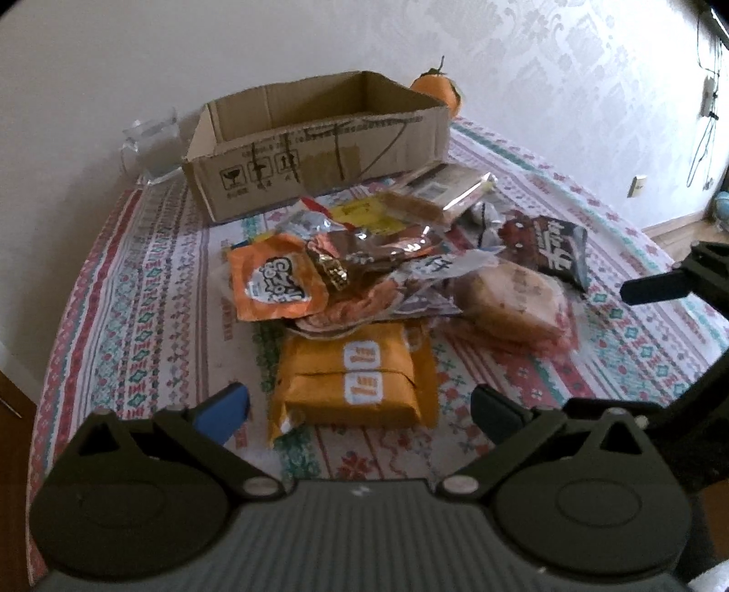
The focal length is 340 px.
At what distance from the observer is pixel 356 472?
0.140 m

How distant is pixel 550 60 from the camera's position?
492 millimetres

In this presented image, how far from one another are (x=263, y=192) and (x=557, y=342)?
26.0cm

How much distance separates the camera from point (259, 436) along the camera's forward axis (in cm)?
15.6

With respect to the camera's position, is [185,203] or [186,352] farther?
[185,203]

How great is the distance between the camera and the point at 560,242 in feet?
0.681

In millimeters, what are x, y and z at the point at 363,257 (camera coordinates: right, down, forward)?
(2, -28, 188)

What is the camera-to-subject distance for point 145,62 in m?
0.319

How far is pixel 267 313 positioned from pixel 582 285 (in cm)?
20.3

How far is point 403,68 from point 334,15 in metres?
0.149

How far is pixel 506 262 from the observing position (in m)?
0.197

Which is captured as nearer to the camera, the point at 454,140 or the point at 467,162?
the point at 467,162

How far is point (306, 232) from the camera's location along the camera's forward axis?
0.223 m

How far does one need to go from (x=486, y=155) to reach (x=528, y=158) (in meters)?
0.058

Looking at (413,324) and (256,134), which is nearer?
(413,324)

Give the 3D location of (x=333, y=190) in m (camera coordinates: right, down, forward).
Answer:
(-0.025, -0.111, 0.309)

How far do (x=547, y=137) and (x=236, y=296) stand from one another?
781mm

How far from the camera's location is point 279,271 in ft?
0.648

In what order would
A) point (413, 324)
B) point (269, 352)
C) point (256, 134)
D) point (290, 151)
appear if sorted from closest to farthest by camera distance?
1. point (413, 324)
2. point (269, 352)
3. point (290, 151)
4. point (256, 134)

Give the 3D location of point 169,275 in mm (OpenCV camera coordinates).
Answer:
(-159, -26, 251)

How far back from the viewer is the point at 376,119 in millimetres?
266

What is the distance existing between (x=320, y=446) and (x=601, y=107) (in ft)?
3.228

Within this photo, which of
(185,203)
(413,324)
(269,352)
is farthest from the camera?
(185,203)
